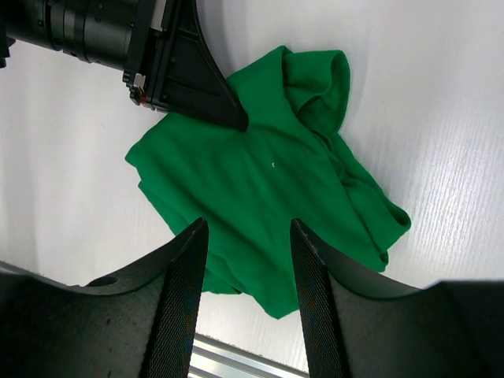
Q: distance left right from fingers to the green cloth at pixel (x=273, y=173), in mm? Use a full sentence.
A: Taken left-right from the claw, the green cloth at pixel (x=273, y=173) is located 20 mm to the right.
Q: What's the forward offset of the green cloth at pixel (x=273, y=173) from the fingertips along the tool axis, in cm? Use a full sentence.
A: Looking down the gripper's axis, the fingertips are behind the green cloth at pixel (x=273, y=173) by 9.6 cm.
